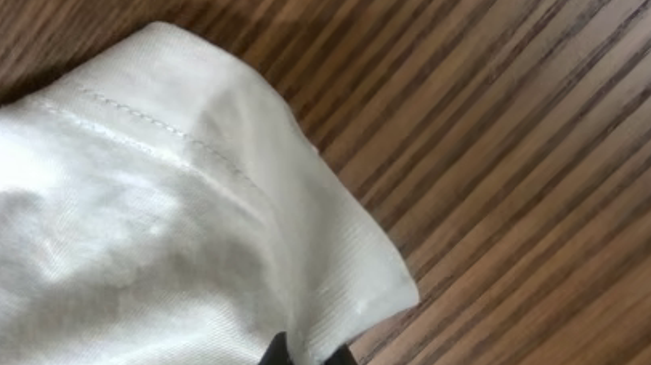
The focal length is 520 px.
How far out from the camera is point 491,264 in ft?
0.429

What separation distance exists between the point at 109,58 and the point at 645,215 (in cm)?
12.9

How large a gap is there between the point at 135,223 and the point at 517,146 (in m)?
0.091

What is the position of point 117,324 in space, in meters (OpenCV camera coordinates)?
(-0.054, 0.037, 0.133)

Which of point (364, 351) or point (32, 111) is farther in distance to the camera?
point (364, 351)

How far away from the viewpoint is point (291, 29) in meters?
0.108

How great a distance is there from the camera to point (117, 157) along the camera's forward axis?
119mm

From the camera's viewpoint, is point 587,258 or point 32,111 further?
point 587,258

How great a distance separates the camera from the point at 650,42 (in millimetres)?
112

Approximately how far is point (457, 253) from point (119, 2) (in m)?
0.096

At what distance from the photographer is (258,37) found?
108 mm

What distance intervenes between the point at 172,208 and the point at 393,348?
68 millimetres

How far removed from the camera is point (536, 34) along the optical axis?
0.111m

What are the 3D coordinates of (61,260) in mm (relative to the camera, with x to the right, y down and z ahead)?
(-66, 19, 128)

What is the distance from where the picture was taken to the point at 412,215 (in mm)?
125

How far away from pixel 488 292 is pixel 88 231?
10.1 centimetres

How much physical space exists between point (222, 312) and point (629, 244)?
0.102 metres

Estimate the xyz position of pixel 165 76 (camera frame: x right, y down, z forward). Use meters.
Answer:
(-0.035, -0.023, 0.111)

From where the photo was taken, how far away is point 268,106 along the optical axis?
114mm

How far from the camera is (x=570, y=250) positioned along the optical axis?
0.427 ft
